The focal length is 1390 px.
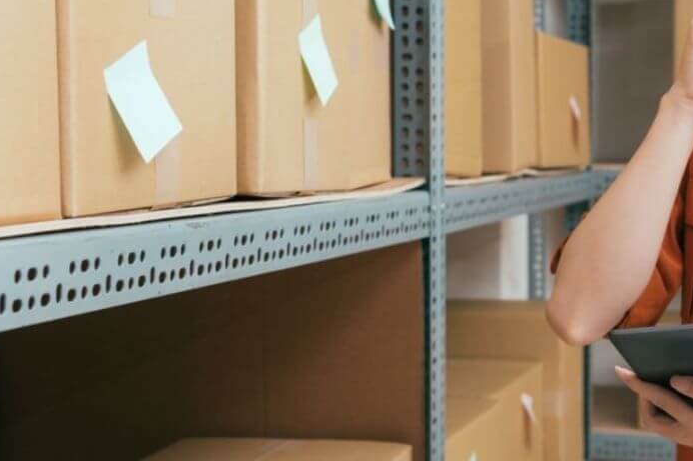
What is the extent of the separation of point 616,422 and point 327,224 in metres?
1.73

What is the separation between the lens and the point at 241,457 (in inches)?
61.5

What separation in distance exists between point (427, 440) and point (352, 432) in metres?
0.09

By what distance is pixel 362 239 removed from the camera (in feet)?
4.69

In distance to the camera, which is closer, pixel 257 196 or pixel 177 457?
pixel 257 196

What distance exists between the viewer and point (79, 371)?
172 centimetres

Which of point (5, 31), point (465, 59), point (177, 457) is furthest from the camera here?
point (465, 59)

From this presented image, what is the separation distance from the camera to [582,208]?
9.49 feet

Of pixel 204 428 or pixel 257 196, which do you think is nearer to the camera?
pixel 257 196

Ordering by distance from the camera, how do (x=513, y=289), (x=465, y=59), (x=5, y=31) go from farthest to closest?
(x=513, y=289) → (x=465, y=59) → (x=5, y=31)

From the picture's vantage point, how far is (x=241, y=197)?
1.23m

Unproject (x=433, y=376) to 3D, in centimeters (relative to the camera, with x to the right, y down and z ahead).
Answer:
(10, 17, 164)

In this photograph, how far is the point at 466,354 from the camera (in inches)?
97.4

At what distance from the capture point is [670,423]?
1386mm

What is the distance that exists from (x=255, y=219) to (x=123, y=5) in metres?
0.25

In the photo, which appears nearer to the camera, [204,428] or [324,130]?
[324,130]

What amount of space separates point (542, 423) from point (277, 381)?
872 mm

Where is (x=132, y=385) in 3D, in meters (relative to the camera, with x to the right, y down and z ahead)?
(-0.26, 0.19, 1.72)

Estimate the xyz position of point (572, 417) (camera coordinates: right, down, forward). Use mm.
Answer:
(418, 347, 2563)

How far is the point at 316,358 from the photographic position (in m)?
1.67

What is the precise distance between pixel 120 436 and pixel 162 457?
0.16m

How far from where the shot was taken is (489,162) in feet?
6.75

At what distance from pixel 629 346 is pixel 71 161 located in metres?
0.59
